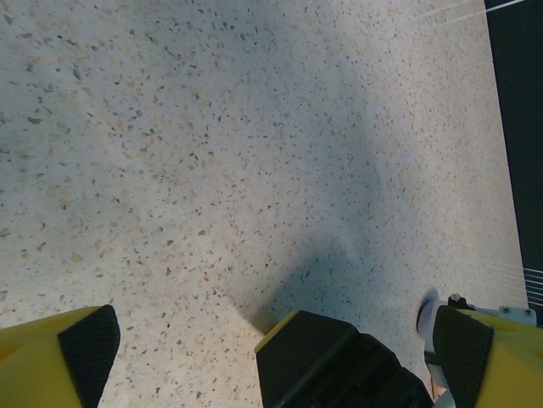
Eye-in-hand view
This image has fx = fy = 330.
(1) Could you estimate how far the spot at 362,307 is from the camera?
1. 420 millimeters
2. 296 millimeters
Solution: 2.
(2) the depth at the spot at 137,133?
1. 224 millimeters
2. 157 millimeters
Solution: 2.
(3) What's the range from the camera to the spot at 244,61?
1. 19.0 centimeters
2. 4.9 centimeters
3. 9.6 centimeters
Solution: 1.
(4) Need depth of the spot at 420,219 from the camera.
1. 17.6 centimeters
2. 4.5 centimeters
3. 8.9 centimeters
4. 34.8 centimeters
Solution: 4.
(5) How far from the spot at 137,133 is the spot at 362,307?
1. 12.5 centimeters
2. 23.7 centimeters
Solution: 2.
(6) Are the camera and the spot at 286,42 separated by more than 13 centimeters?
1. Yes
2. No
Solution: 1.
